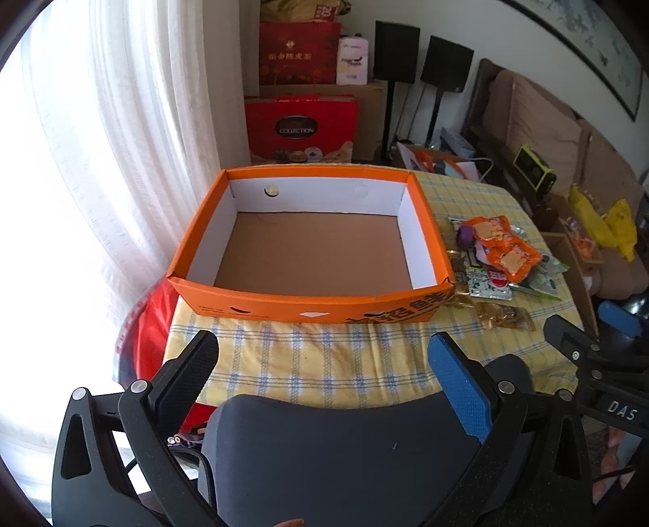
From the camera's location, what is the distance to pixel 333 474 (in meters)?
0.127

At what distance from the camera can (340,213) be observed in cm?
34.6

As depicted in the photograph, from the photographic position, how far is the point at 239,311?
0.726ft

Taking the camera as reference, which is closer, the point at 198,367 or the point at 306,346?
the point at 198,367

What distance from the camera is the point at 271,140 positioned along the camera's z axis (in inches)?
24.75

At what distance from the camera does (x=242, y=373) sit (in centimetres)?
20.9

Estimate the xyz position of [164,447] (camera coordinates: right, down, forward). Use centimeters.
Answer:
(-4.0, 4.7, 4.0)

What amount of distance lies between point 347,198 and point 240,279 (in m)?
0.173

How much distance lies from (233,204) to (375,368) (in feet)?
0.900

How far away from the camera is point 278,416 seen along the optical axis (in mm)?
159

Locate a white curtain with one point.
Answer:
[101, 141]

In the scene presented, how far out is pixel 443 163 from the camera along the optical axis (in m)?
0.736

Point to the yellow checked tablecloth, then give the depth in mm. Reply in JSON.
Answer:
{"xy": [325, 357], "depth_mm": 221}

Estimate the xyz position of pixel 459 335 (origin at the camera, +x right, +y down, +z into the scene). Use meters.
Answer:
(0.150, 0.081, 0.236)

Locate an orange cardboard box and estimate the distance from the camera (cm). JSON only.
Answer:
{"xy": [425, 226], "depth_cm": 24.0}

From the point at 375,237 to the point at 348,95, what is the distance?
514mm

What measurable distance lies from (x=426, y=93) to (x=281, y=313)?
3.719 ft

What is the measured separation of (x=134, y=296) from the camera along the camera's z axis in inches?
15.68

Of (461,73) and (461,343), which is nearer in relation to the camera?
(461,343)

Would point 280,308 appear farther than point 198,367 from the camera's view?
Yes
